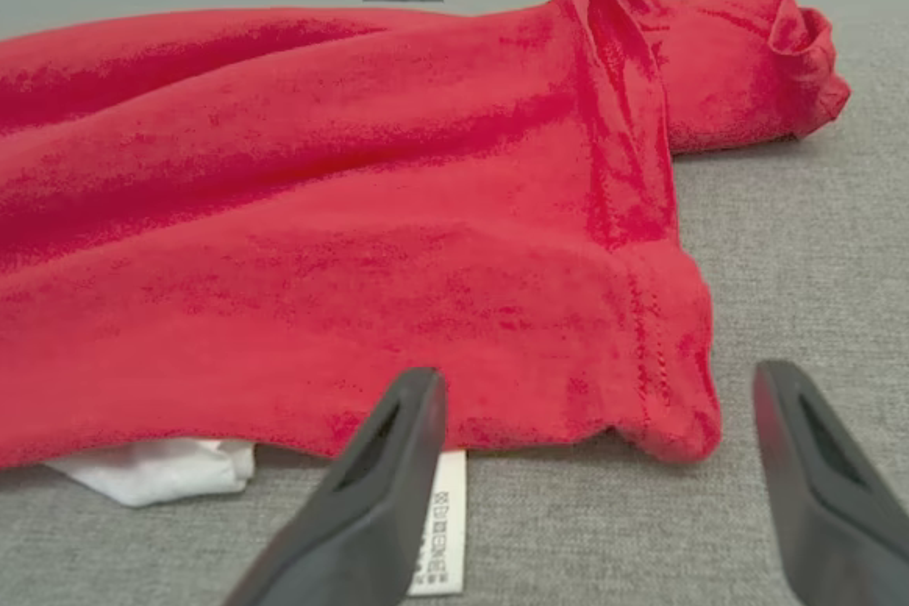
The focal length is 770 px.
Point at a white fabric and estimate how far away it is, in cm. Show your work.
Pixel: (150, 472)
Opposite edges: (80, 483), (253, 457)
Span in pixels = √((253 − 80)² + (483 − 457)²) = 175 px
Physical span ≈ 3.8 cm
Depth = focal length × physical span / span in pixels = 770 × 3.8 / 175 = 16.7 cm
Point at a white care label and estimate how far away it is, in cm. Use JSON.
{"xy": [449, 577], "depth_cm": 15.2}
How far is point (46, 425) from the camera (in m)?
0.166
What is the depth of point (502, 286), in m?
0.182
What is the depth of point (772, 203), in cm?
23.4
